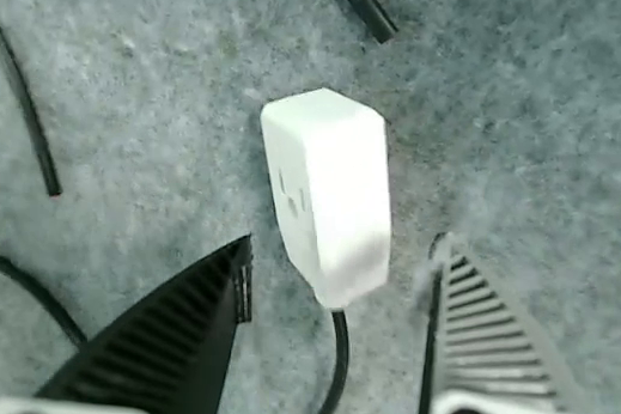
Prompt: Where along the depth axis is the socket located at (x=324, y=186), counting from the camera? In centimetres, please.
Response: 11.8

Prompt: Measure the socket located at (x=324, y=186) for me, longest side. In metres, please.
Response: 0.054

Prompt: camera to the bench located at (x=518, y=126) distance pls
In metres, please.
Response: 0.142

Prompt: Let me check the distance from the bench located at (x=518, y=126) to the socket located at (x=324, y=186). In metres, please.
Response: 0.060

